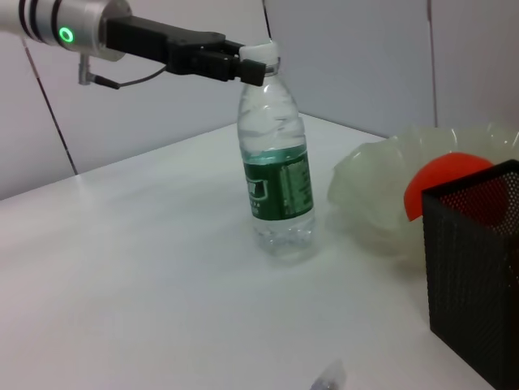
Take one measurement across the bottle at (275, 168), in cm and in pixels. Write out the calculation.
True span ≈ 19.8 cm
Opposite edges: (260, 45), (287, 259)
Apparent span = √((287 - 260)² + (259 - 45)²) = 216 px
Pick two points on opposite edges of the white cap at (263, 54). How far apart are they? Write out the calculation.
True span ≈ 3.2 cm
Opposite edges: (240, 58), (278, 52)
Apparent span = √((278 - 240)² + (58 - 52)²) = 38 px
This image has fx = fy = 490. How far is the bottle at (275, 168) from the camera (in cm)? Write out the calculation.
Distance from the camera = focal length × true span / apparent span = 490 × 19.8 / 216 = 44.9 cm
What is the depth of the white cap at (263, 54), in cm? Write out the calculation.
Distance from the camera = focal length × true span / apparent span = 490 × 3.2 / 38 = 41.3 cm
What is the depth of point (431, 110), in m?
0.611
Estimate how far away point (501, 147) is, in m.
0.508
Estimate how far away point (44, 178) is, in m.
0.819
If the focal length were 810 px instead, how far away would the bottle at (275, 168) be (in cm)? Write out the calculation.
Distance from the camera = focal length × true span / apparent span = 810 × 19.8 / 216 = 74.2 cm
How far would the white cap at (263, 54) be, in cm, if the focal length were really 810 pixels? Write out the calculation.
Distance from the camera = focal length × true span / apparent span = 810 × 3.2 / 38 = 68.2 cm
